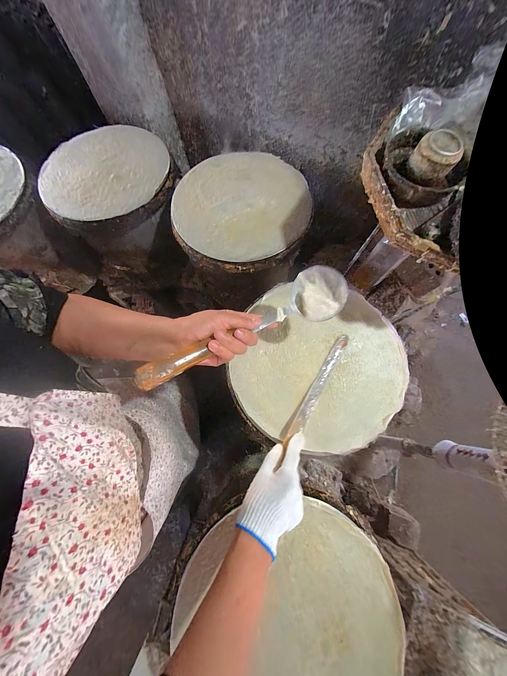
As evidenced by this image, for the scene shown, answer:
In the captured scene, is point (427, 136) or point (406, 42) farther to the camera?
point (406, 42)

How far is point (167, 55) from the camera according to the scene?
68.3 centimetres

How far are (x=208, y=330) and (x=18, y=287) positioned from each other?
0.214 meters

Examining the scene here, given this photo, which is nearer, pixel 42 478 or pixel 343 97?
pixel 42 478

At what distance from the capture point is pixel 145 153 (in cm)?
70.2

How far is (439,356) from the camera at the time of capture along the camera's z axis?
1.502 m

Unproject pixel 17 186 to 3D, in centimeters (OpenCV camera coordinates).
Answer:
(-74.4, -47.7, 68.5)

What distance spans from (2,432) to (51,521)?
0.081 m

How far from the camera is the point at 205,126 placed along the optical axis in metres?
0.821

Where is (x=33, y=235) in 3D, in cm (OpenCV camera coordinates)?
(-75.7, -35.3, 74.9)

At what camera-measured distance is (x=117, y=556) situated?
0.209m

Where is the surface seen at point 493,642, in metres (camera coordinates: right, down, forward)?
(0.477, 0.605, 0.432)

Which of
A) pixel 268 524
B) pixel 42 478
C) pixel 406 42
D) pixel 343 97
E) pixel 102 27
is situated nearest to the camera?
pixel 42 478

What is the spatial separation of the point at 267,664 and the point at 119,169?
1.162 metres

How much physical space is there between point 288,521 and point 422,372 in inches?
59.92

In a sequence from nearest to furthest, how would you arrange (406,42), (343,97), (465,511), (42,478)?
1. (42,478)
2. (406,42)
3. (343,97)
4. (465,511)

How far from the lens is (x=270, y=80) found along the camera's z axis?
0.587m

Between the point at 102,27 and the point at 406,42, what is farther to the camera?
the point at 102,27

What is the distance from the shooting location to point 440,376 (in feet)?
4.593

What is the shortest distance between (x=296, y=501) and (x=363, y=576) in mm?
215

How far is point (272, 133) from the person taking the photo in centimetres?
69.6

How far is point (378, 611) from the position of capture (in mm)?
368

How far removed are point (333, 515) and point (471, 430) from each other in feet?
4.061
